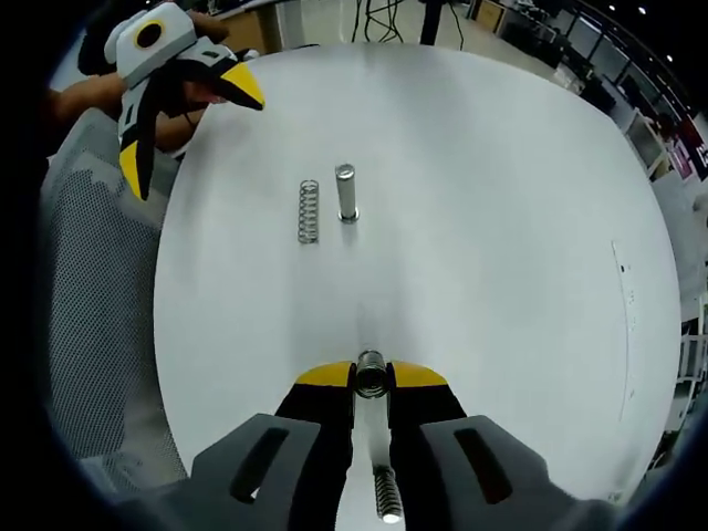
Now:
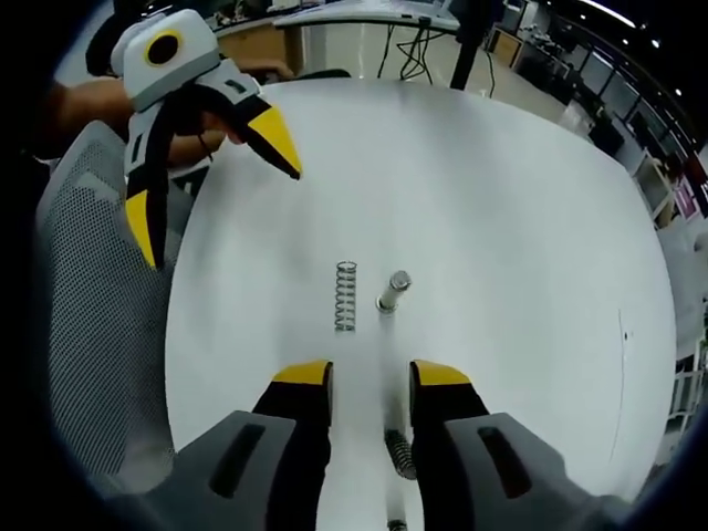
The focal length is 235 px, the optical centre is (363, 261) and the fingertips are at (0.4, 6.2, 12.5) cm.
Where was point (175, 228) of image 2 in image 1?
[162, 191]
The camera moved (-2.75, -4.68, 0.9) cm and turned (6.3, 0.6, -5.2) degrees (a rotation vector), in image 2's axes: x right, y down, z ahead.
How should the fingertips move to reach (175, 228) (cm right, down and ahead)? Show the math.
Match in image 1: (162, 191)
Lens distortion: too large to triangulate
Depth by eye: about 19.6 cm
Right of the camera: about -20.8 cm
Down from the camera: about -3.6 cm
From the fingertips = (right, down, depth) - fingertips = (-20.8, -3.6, 19.6) - (0.4, 6.2, 12.5) = (-21.2, -9.8, 7.1) cm
If I closed now, would that point be between the fingertips? no
